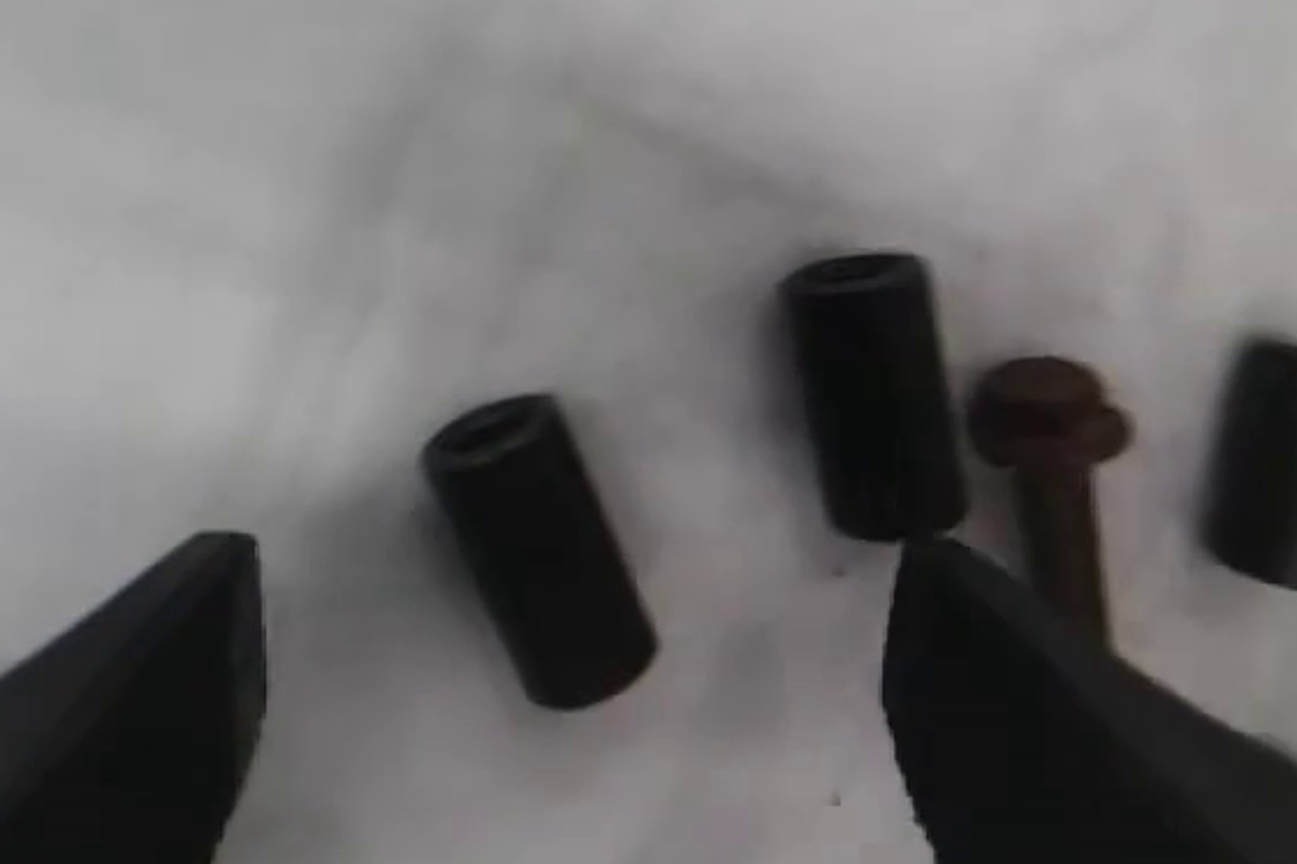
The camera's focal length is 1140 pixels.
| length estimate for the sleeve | 1.5 inches |
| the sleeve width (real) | 0.7 inches |
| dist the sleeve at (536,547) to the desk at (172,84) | 2.6 inches |
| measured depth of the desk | 5.0 inches |
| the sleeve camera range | 5.1 inches |
